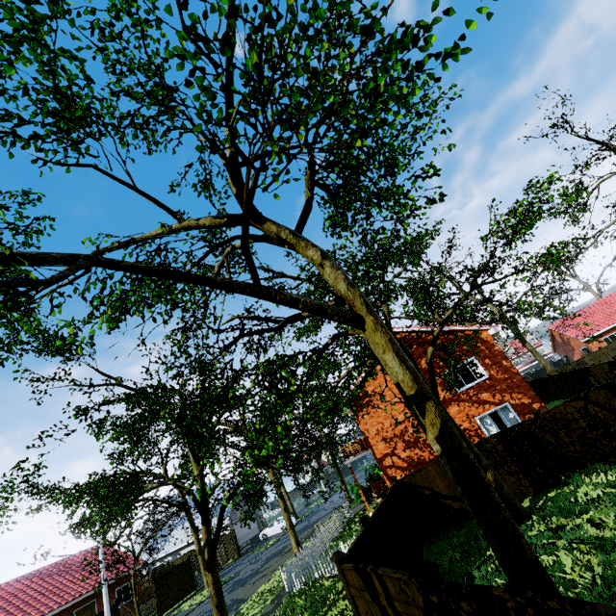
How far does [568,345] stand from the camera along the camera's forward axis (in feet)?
134

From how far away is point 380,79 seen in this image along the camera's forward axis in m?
3.69

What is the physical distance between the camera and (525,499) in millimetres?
12125

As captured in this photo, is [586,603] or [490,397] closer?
[586,603]

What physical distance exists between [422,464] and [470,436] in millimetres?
3268

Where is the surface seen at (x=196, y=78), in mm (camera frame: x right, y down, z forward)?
(-1208, -2495, 3348)

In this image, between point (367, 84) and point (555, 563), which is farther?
point (555, 563)

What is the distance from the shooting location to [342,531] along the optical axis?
21.5m

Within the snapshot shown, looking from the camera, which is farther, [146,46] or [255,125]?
[146,46]

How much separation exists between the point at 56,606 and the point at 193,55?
35.6 meters

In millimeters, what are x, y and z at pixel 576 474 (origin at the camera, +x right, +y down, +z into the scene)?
(9635, 6002, 11070)

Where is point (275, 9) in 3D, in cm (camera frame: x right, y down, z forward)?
(-38, -354, 365)

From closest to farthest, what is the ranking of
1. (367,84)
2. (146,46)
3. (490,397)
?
(367,84), (146,46), (490,397)

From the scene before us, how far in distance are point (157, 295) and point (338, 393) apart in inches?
480

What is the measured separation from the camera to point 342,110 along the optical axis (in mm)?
3988

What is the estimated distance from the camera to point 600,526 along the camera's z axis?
25.8 feet

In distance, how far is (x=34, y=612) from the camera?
21.8 m

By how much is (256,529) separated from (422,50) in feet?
158

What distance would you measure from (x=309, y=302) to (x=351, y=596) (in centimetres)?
639

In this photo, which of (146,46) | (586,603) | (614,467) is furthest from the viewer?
(614,467)

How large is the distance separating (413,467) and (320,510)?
2577 cm

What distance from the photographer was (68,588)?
80.5ft

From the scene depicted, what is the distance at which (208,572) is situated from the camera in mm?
12805
